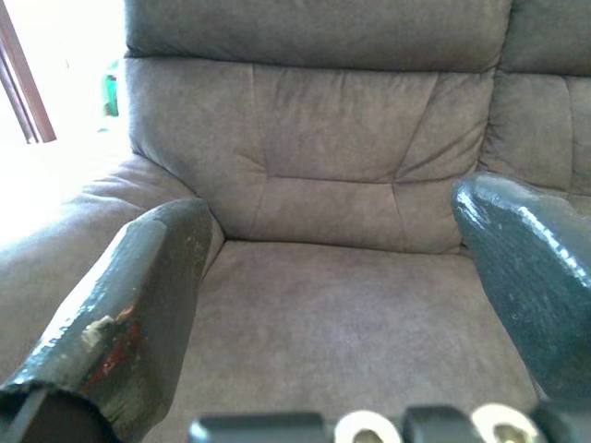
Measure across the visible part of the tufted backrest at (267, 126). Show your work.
Real size ≈ 63.4 cm
Edges: (130, 126), (486, 126)
Size in the image = 486 − 130 = 356 px
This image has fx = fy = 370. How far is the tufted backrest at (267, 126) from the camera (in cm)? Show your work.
Depth = focal length × real size / size in the image = 370 × 63.4 / 356 = 65.9 cm
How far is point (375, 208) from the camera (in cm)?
64.7
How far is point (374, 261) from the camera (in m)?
0.631
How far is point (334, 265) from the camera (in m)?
0.616
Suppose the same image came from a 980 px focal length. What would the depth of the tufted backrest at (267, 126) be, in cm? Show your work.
Depth = focal length × real size / size in the image = 980 × 63.4 / 356 = 174.5 cm
